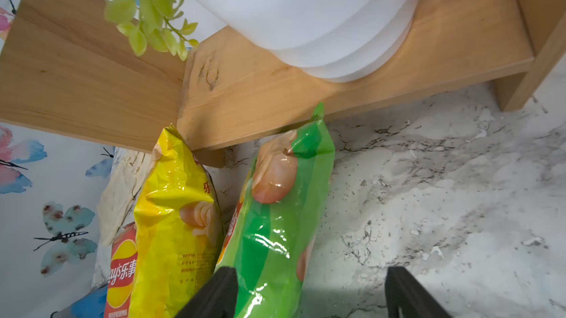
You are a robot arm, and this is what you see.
(1) how far do I still have to push forward to be even with the white flower pot at 324,8
Measure in centimetres.
Solution: 4.8 cm
(2) the move, not forward, that aims the claw at the green bag at 284,193 (centimetres)?
Solution: left 1.3 cm, up 1.2 cm
(3) Based on the wrist camera, what up or down move of the end effector aligns it with the white flower pot at 324,8 (centimetres)?
Solution: up 9.6 cm
(4) By how much should the gripper move forward to bring its tips level with the green bag at 284,193 (centimetres)?
Solution: 4.2 cm
(5) Which side of the fingers is the white flower pot at 324,8 on, and how far over (centimetres)?
Solution: right 0.7 cm
